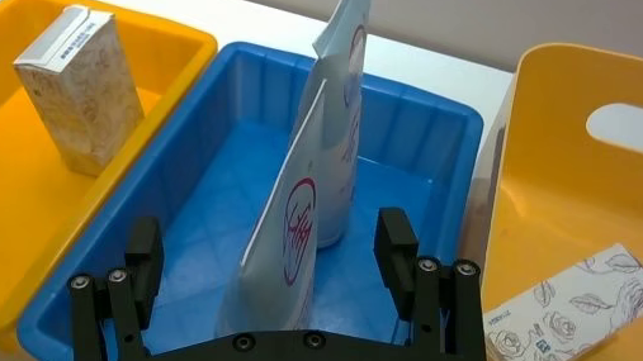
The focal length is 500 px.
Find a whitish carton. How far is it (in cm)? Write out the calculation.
Location: (79, 88)
Edges: (38, 114), (130, 65)
Size in the image = √((130 − 38)² + (114 − 65)²) = 104 px
Physical size ≈ 6.4 cm
Distance = focal length × physical size ÷ size in the image = 500 × 6.4 ÷ 104 = 30.8 cm
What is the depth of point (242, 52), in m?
0.337
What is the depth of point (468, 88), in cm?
41.8
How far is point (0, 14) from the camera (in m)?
0.363
